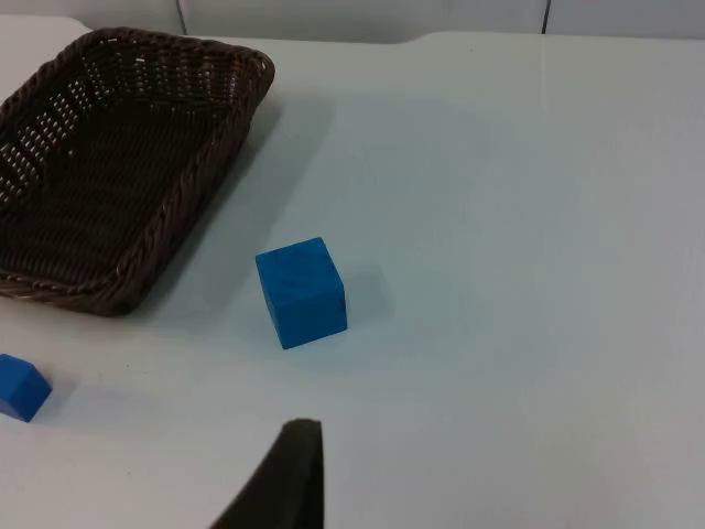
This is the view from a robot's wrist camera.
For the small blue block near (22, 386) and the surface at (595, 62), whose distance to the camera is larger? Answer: the surface at (595, 62)
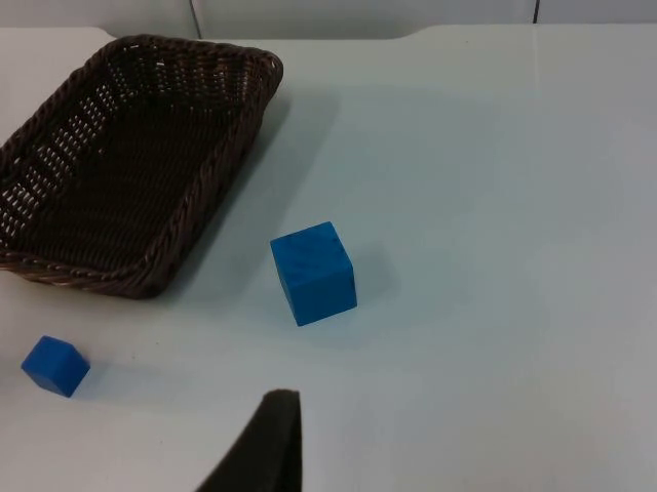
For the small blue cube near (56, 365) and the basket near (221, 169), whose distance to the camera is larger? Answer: the basket
